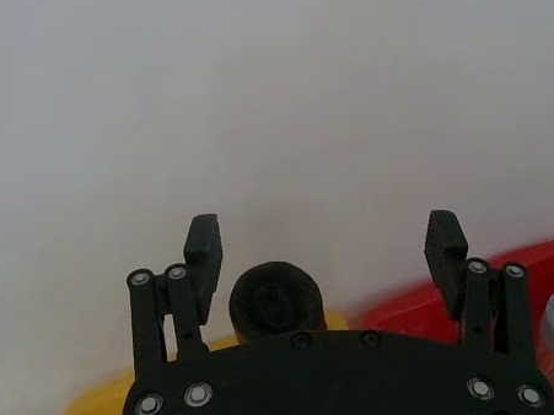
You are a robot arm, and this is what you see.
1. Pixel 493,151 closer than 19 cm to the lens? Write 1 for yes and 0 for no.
0
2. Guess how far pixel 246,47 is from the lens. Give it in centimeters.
roughly 21.4 cm
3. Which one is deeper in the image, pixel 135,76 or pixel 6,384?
pixel 6,384
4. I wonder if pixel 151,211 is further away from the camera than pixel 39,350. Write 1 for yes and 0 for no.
0
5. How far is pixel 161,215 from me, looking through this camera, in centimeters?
roughly 25.8 cm
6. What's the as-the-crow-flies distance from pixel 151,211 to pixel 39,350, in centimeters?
roughly 11.7 cm
